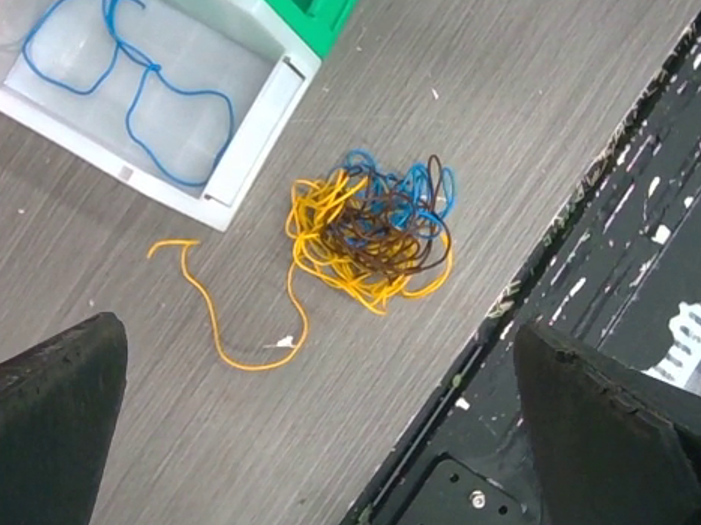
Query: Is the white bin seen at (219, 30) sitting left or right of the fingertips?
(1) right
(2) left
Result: (2)
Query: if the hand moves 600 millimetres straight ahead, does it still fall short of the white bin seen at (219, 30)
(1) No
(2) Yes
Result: (1)
